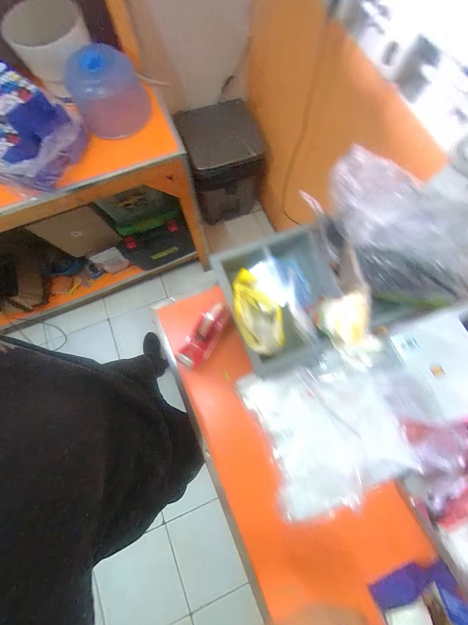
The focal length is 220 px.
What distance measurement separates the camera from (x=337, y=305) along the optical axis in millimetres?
411

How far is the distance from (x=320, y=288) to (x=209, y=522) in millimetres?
1225

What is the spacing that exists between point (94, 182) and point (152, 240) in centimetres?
45.8

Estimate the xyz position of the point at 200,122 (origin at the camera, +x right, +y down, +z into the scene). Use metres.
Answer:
(-0.163, -0.930, 1.069)

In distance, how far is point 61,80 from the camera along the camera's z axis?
0.560 meters

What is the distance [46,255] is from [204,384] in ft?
3.473

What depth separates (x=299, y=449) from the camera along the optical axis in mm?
455

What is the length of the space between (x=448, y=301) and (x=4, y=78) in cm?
98.2

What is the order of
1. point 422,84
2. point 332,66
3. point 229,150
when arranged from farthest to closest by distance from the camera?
point 229,150, point 422,84, point 332,66

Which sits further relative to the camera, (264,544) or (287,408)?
(264,544)

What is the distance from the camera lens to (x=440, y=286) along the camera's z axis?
0.368 meters

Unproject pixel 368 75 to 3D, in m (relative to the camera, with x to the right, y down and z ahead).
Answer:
(0.272, -0.477, 0.441)

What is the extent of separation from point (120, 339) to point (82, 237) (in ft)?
1.954

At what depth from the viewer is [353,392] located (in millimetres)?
459

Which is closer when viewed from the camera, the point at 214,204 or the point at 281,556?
the point at 281,556

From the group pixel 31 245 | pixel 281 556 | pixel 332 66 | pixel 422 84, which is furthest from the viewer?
pixel 31 245

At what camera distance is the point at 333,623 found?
0.306 m

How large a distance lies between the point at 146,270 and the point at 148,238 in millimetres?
223

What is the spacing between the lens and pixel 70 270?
1125 millimetres

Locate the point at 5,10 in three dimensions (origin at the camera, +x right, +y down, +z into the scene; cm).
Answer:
(-50.5, -66.6, 48.3)

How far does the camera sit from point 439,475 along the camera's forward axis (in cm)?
38.6

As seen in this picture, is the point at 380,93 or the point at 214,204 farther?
the point at 214,204

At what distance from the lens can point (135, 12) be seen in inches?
22.48
